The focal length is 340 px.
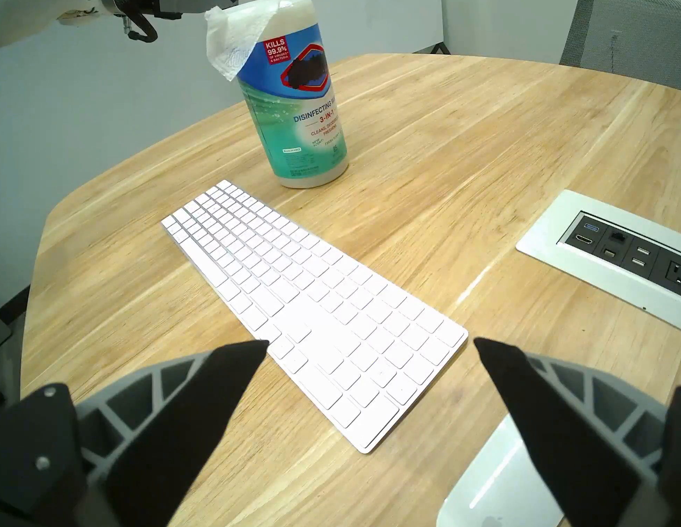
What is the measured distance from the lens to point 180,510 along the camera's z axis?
207 mm

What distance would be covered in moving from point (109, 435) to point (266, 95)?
0.38 meters

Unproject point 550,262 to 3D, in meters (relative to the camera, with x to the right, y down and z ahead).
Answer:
(0.188, 0.000, 0.282)

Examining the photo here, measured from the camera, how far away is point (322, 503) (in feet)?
0.65

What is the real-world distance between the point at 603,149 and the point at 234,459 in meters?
0.53

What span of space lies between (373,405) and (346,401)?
20mm

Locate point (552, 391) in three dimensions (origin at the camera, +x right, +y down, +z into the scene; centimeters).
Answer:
(4.7, 2.9, 6.9)

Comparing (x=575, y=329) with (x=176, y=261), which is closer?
(x=575, y=329)

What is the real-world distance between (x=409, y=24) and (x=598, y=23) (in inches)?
71.44

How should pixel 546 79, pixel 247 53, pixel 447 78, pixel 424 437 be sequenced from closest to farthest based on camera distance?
pixel 424 437, pixel 247 53, pixel 546 79, pixel 447 78

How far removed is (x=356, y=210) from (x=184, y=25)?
1875 mm

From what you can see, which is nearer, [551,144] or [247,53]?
[247,53]

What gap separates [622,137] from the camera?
1.302 feet

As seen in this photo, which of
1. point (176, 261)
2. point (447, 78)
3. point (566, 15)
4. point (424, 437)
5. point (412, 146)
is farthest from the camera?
point (566, 15)

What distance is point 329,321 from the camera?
0.29 m

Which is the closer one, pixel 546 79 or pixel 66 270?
pixel 66 270

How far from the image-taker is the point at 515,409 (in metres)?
0.08

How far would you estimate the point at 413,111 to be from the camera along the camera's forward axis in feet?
1.88

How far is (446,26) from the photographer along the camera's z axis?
241.1 centimetres

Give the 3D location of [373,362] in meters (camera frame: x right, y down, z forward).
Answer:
(0.024, 0.074, 0.250)

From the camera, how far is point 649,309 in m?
0.23

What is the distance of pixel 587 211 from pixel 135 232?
576 millimetres

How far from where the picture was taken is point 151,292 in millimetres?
374
